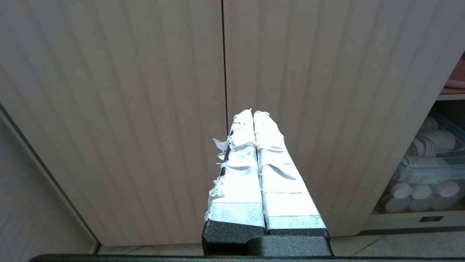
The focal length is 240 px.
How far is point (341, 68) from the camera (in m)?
0.418
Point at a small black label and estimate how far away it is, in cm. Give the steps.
Pixel: (435, 218)
Opposite edges: (420, 219), (441, 218)
Size in the image = sqrt((441 - 420)**2 + (219 - 218)**2) = 21 px
True size ~ 6.7 cm
Distance = focal length * true size / size in the image = 240 * 6.7 / 21 = 76.6 cm
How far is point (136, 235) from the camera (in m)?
0.738
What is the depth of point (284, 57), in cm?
40.0
